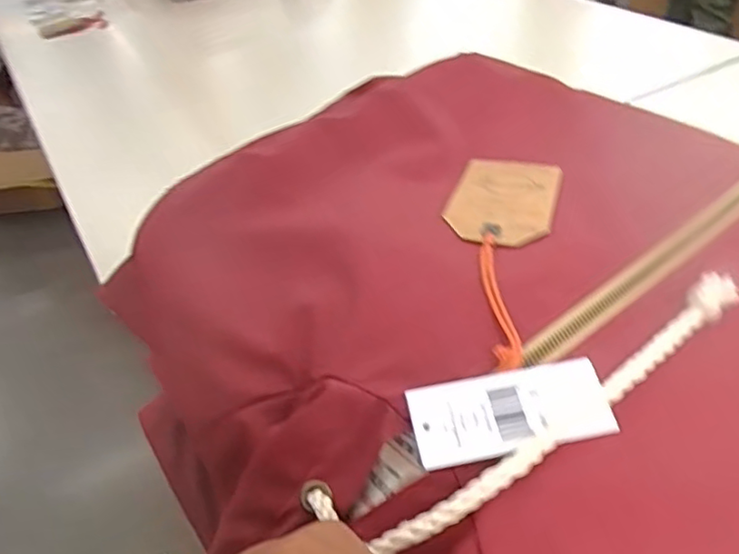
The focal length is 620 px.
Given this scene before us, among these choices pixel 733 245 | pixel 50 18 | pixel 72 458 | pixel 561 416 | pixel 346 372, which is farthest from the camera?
pixel 72 458

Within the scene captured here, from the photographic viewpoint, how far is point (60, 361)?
2.109m

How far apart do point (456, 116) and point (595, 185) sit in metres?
0.114

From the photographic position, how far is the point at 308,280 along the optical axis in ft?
1.112

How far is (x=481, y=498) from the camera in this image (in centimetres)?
24.1

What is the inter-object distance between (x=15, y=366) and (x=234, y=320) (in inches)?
84.00

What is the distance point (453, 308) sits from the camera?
11.94 inches

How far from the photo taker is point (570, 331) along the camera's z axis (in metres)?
0.292

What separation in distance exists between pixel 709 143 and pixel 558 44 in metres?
1.375

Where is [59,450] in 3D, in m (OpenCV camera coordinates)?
(-1.069, 0.600, 2.150)

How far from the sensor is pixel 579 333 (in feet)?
0.955

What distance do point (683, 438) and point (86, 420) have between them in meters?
2.236

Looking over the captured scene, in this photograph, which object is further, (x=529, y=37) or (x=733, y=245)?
(x=529, y=37)

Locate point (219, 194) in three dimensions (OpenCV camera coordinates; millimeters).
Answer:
(-99, -54, 409)

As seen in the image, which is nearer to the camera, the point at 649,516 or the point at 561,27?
the point at 649,516

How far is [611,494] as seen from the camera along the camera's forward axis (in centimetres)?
23.8

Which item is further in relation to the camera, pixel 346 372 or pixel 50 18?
pixel 50 18

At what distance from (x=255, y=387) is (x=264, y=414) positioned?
1.5 centimetres

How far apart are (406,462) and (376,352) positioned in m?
0.052

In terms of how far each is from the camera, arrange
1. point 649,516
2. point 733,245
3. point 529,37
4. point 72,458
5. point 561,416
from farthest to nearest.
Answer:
point 72,458
point 529,37
point 733,245
point 561,416
point 649,516

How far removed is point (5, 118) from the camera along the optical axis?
234.0cm

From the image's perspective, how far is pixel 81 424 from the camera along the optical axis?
215.2 cm

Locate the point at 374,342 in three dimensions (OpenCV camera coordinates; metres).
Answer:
(0.002, 0.031, 0.296)
